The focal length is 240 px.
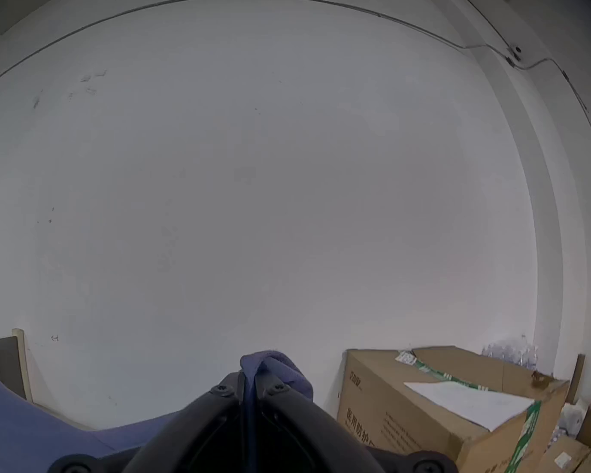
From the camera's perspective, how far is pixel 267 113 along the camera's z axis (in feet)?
3.168

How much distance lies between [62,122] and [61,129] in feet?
0.185

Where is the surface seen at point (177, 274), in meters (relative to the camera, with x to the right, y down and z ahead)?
(-0.421, 0.130, 0.792)

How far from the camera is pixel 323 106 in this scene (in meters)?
1.012

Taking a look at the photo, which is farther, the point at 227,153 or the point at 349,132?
the point at 349,132

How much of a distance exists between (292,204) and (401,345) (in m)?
0.703

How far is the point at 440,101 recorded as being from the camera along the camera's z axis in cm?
116.8

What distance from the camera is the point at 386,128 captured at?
1.044m

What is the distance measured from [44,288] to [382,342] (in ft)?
4.902

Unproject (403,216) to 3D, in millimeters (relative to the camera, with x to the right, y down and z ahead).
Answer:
(452, -91, 967)

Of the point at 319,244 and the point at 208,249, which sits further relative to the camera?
the point at 319,244

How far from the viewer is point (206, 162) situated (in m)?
0.887

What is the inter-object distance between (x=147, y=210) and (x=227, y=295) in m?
0.458

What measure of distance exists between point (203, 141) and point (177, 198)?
0.860 ft

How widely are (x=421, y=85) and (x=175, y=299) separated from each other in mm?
1679

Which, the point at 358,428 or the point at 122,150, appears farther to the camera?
the point at 122,150

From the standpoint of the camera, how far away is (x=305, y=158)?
3.107ft

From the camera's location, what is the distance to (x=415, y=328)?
0.891 m

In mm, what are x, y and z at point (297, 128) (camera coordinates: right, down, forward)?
(21, -454, 970)

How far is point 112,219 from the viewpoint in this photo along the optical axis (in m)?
0.790

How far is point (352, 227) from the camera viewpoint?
921 mm
